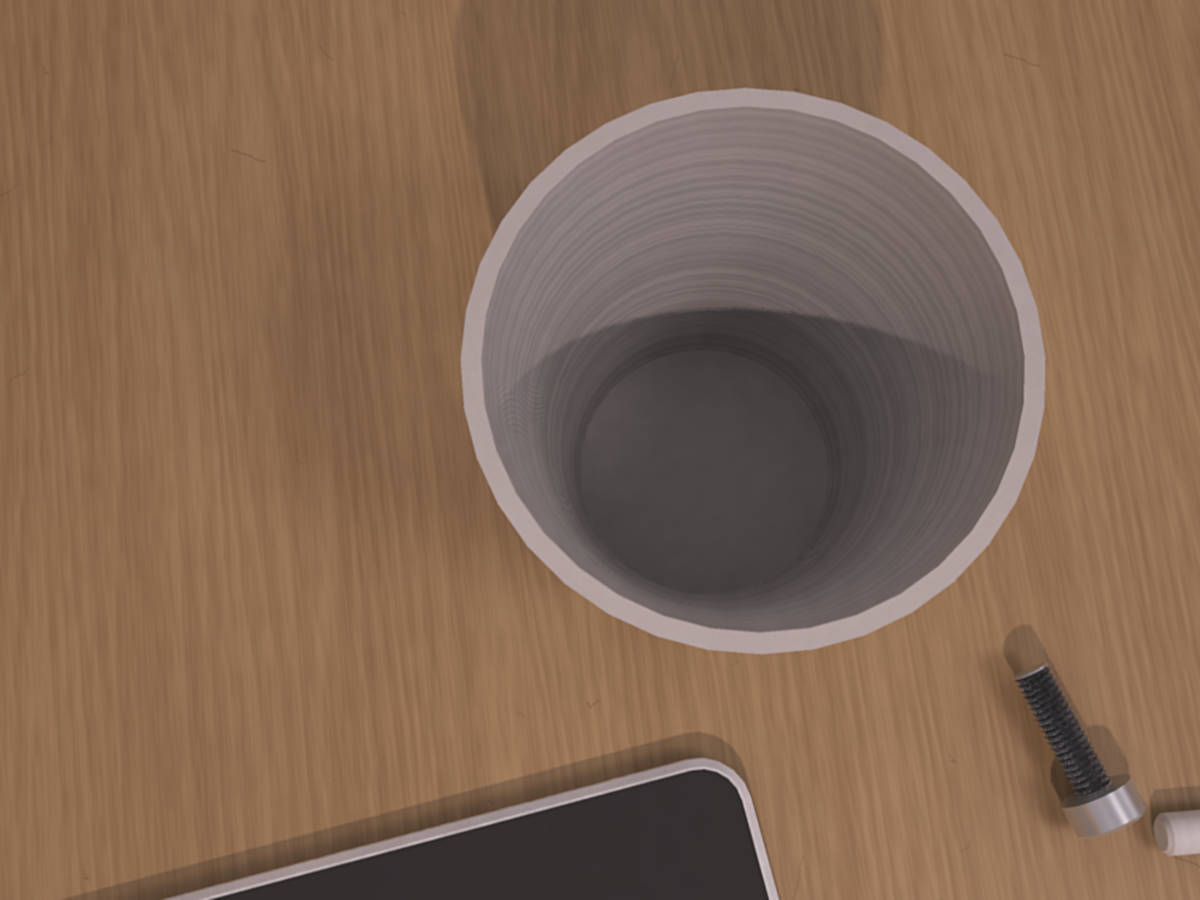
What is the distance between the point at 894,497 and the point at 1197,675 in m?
0.09

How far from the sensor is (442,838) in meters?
0.26

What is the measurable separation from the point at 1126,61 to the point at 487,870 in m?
0.23

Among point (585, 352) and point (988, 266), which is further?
point (585, 352)

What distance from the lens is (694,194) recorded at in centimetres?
21.6

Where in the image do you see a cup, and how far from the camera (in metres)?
(753, 371), 0.279 metres

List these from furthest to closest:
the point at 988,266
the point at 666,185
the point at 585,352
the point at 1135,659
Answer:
the point at 1135,659
the point at 585,352
the point at 666,185
the point at 988,266

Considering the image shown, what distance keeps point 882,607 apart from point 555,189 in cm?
7.8

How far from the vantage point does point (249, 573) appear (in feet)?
0.90

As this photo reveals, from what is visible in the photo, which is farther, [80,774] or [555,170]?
[80,774]

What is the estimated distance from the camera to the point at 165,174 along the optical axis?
292 mm

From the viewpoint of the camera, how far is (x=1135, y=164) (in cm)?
29.2

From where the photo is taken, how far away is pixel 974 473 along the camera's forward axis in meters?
0.19

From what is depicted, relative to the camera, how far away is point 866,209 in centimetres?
20.8

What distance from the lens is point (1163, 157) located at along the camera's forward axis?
0.29 m

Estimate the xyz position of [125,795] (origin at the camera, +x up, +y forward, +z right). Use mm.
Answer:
(-73, 265, -100)

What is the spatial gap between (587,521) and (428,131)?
0.334ft

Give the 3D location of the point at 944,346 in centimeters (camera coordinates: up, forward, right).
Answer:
(1.7, 21.1, 5.8)
